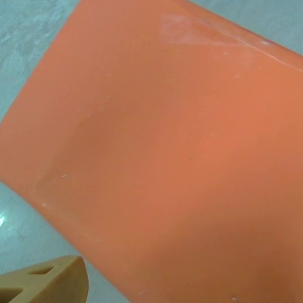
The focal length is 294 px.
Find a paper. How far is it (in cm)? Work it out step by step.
Pixel: (184, 175)
Edge pixels: (127, 297), (289, 50)
Span in the image = sqrt((289 - 127)**2 + (297 - 50)**2) = 295 px
Physical span ~ 14.6 cm
Depth = focal length * physical span / span in the image = 294 * 14.6 / 295 = 14.6 cm
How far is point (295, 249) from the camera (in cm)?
12.6
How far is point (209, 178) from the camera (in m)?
0.141
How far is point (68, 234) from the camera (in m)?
0.158
